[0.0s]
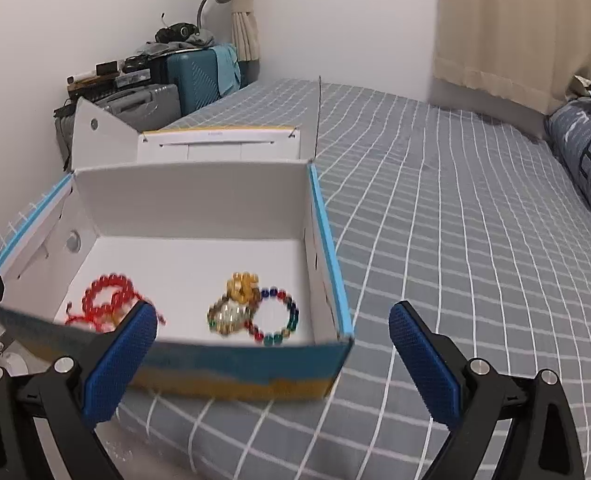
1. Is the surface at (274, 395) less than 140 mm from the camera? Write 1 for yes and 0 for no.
0
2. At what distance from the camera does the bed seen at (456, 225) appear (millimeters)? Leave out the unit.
470
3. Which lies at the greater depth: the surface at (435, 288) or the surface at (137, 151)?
surface at (137, 151)
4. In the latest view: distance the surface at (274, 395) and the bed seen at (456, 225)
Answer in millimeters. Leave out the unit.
428
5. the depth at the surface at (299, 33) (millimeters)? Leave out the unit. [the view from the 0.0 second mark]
1094
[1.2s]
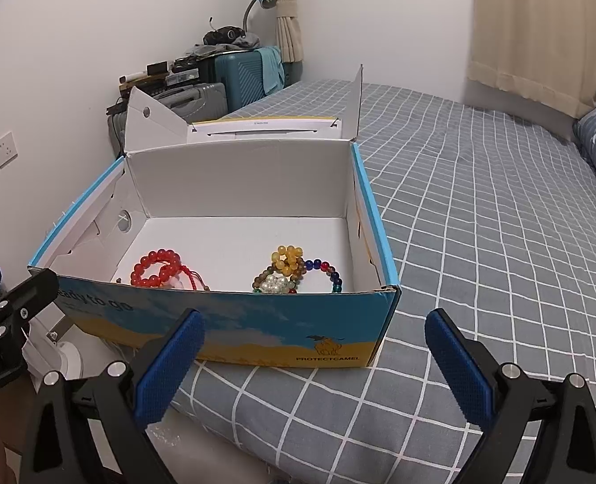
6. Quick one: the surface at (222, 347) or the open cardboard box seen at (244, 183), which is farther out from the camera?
open cardboard box seen at (244, 183)
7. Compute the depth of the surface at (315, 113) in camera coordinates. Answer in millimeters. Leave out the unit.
918
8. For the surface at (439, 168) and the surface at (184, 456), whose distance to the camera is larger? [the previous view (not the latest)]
surface at (439, 168)
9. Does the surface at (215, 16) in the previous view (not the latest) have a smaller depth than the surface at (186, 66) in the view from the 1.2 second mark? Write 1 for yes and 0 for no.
0
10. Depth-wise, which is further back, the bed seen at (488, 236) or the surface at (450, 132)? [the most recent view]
surface at (450, 132)
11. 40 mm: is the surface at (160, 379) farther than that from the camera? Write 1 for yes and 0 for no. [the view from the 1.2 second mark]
1
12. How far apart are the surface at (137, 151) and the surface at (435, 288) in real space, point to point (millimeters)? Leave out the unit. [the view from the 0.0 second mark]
606
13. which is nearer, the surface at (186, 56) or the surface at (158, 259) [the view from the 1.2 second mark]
surface at (158, 259)
